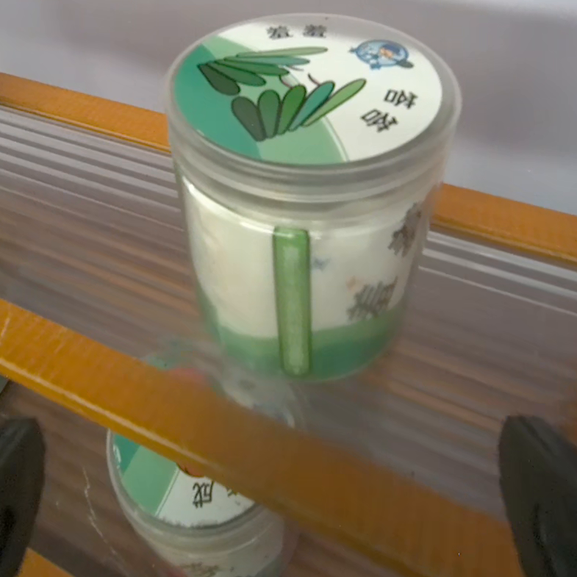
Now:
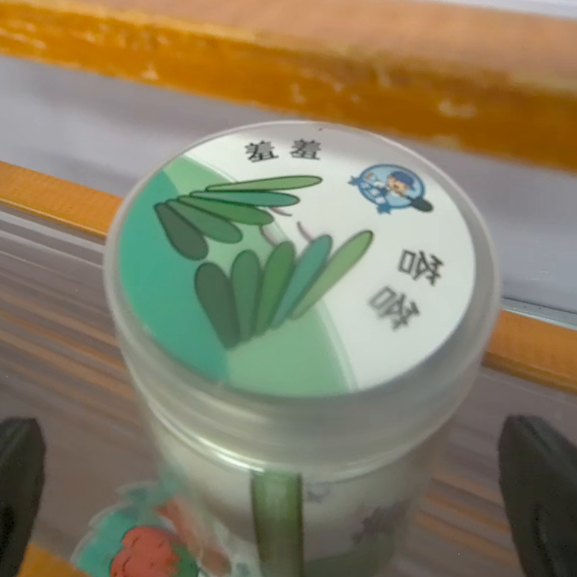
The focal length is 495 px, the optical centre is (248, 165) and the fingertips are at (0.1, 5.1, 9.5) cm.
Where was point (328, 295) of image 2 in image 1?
[330, 113]
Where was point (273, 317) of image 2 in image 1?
[290, 125]
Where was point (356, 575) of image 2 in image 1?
[351, 357]
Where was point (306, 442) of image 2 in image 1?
[313, 196]
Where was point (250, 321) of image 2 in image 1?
[273, 127]
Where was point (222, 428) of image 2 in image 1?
[251, 191]
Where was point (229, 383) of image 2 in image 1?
[258, 158]
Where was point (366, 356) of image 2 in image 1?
[357, 146]
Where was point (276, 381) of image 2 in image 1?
[292, 157]
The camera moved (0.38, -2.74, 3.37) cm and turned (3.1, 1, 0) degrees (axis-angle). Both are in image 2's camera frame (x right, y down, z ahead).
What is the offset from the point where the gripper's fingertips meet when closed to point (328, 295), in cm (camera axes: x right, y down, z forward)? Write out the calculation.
In image 1: (330, 113)
Lens distortion: small, but non-square pixels can throw off triangulation
Depth ~ 9.0 cm
Right of the camera ~ 1.5 cm
Down from the camera ~ 2.2 cm
Offset = (right, down, depth) - fingertips = (1.5, 2.2, 9.0) - (0.1, 5.1, 9.5) = (1.4, -2.9, -0.5) cm
Between the fingers? no
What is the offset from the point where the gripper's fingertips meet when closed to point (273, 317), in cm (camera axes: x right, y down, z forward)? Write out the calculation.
In image 1: (290, 125)
Lens distortion: small
Without the rotation = (290, 125) rotated by (-3.1, -1, 0) degrees = (281, 152)
Disparity in y = 152 - 317 = -165 px
Pixels from centre = 152 - 165 = -13 px
Depth = (focal length * move down - pixels from centre * move ahead) / disparity = (495 * (-2.74) - (-13) * 3.37) / (-165) = (-1356.3 - (-43.81)) / (-165) = -1312.49 / (-165) = 8.0 cm
Right of the camera ~ 0.4 cm
Down from the camera ~ 2.3 cm
Offset = (right, down, depth) - fingertips = (0.4, 2.3, 8.0) - (0.1, 5.1, 9.5) = (0.3, -2.8, -1.5) cm
Between the fingers? no
